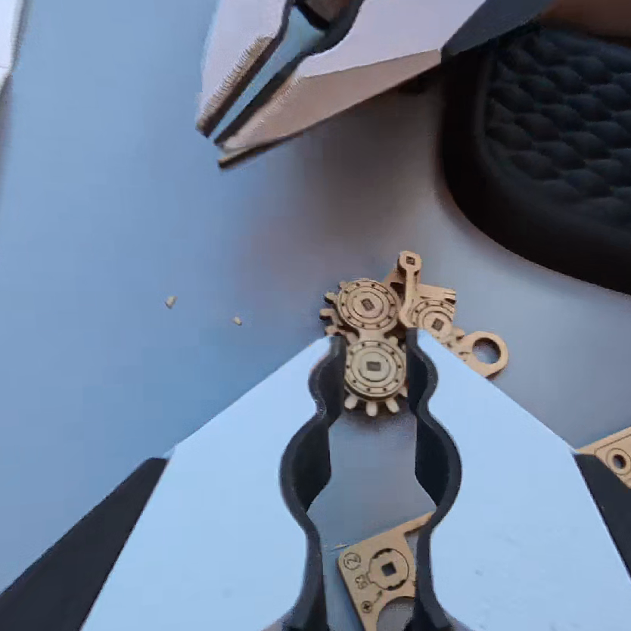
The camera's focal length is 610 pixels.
Could you estimate how far pixel x=219, y=616 is from the camera? No need to be exact. Approx. 7 cm
Give the depth of pixel x=24, y=41 relative to the camera. No need to be exact. Approx. 25 cm
From the camera, how far is pixel x=330, y=306? No need to be exact. Approx. 21 cm
Find the distance between pixel x=364, y=85 and the camera. No need to be exact. Approx. 17 cm
how far away is pixel x=79, y=386 from the camera in this shot
No need to be exact. Approx. 18 cm
